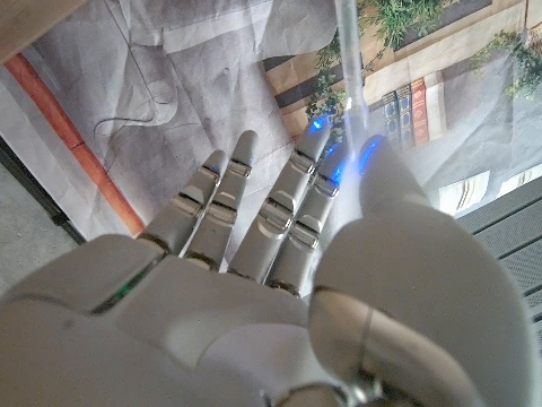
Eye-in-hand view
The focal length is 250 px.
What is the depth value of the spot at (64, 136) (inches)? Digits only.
21
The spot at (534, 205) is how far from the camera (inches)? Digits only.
59
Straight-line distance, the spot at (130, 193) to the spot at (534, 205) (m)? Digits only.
2.04
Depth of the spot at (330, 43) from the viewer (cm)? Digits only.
53
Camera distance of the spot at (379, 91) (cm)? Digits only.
58
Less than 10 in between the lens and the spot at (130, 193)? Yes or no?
No
